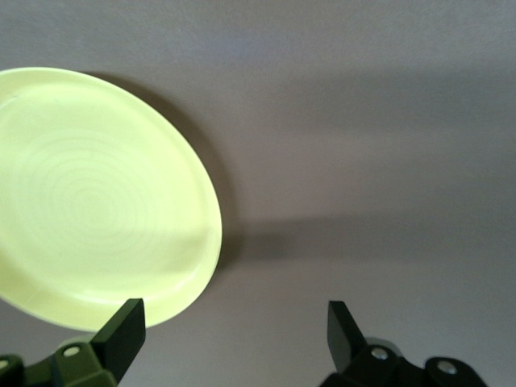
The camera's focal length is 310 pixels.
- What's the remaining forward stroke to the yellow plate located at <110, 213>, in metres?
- 0.052 metres in the pointing direction.
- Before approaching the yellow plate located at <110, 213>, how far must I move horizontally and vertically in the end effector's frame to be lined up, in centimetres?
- It's 9.0 centimetres left and 4.2 centimetres up.
